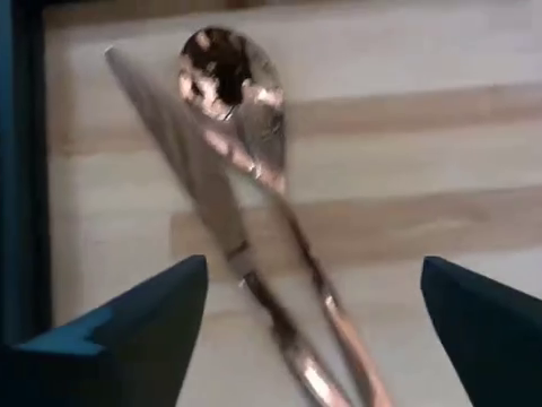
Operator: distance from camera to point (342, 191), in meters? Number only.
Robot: 0.164
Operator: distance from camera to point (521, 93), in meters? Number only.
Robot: 0.162
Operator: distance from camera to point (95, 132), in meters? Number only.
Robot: 0.174
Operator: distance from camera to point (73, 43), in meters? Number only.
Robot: 0.178
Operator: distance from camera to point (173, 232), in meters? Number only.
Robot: 0.168
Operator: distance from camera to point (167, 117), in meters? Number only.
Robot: 0.171
